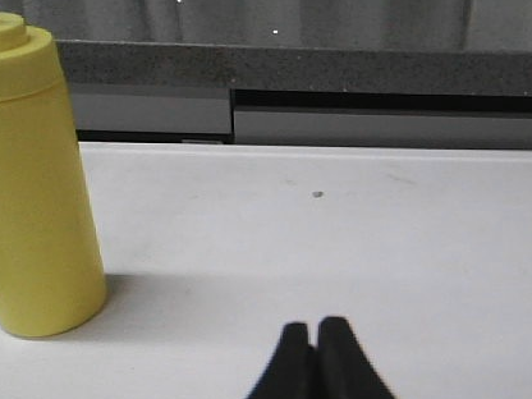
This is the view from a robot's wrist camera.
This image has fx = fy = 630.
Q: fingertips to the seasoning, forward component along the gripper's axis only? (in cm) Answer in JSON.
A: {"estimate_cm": 19.2}
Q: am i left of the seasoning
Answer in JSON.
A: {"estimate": false}
